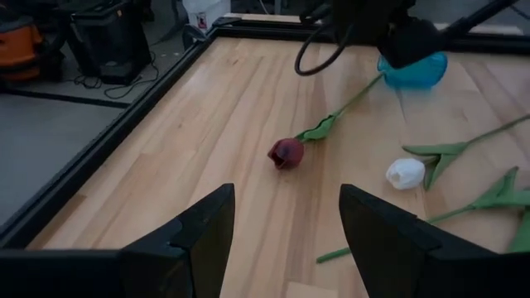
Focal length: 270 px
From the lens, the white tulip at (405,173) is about 28 centimetres away.
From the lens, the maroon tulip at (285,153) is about 31 centimetres away.
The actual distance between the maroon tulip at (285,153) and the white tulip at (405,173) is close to 13 centimetres.
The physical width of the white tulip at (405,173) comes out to 4 centimetres.
